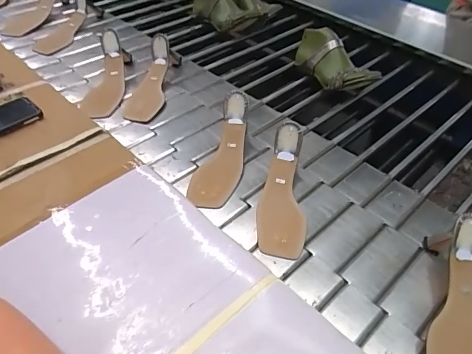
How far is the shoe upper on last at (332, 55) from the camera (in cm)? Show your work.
Edge pixels: (305, 29), (368, 84)
True size ~ 18.9 cm
Size in the image = sqrt((368 - 305)**2 + (84 - 29)**2) = 84 px
Focal length ~ 360 px
Distance = focal length * true size / size in the image = 360 * 18.9 / 84 = 81.0 cm
